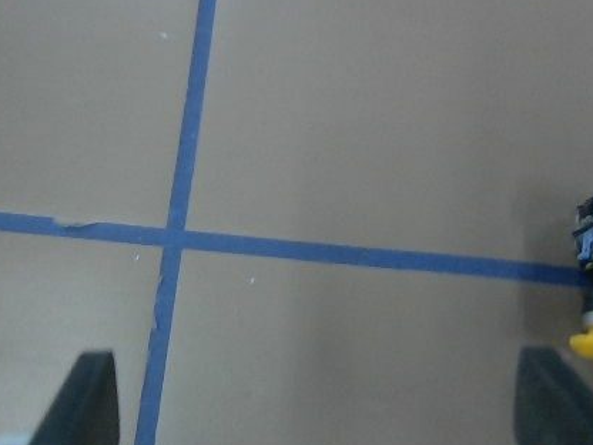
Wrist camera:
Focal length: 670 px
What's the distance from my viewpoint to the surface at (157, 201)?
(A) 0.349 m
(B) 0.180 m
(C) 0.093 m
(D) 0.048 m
(A)
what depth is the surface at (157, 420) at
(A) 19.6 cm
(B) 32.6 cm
(B)
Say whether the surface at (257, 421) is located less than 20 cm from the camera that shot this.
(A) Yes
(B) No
(B)
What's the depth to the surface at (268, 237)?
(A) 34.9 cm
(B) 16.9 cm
(A)
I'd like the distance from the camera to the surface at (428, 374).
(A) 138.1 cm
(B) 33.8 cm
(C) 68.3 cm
(B)
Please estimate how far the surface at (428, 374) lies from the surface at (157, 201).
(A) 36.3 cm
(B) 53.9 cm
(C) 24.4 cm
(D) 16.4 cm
(D)
